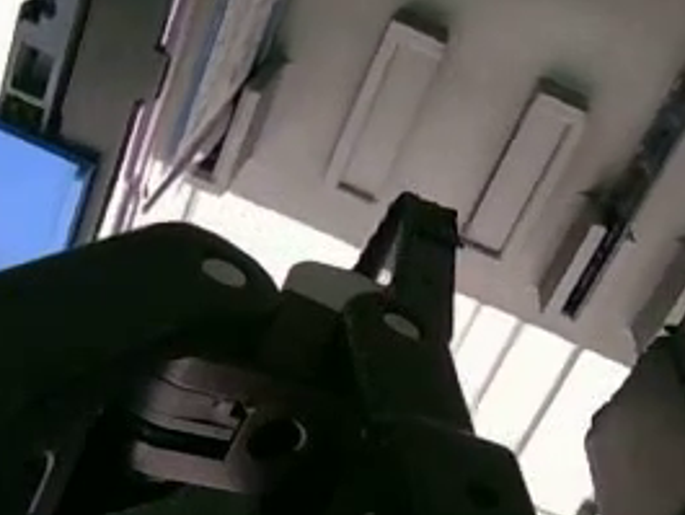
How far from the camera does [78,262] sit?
0.10 metres

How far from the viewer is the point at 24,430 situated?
0.08m

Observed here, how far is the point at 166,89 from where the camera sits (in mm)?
178

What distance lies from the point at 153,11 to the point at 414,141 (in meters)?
0.16

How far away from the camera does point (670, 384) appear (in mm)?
138

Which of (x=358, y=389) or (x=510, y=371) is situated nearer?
(x=358, y=389)

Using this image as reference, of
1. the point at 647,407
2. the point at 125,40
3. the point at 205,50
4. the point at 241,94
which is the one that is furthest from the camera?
the point at 241,94

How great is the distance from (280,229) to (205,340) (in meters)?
0.25

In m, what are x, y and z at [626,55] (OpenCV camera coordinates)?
(0.083, -0.059, 0.302)

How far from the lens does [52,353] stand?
8.8 centimetres

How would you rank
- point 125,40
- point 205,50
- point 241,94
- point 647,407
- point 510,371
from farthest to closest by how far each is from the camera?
point 510,371 → point 241,94 → point 205,50 → point 125,40 → point 647,407

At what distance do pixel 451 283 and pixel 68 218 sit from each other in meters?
0.08

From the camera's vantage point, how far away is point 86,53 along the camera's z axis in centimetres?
17.2

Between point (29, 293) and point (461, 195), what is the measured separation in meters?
0.24

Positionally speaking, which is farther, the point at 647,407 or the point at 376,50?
the point at 376,50

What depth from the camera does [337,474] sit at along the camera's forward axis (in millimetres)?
103

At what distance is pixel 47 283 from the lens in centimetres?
9.6

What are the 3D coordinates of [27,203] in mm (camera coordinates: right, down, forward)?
(-51, -8, 179)

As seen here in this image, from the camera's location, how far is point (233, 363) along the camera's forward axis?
0.347 ft

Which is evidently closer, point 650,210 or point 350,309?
point 350,309

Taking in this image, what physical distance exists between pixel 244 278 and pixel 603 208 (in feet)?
0.72

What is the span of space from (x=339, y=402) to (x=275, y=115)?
225mm

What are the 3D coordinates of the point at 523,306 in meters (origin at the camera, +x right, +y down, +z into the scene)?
(0.060, 0.016, 0.337)
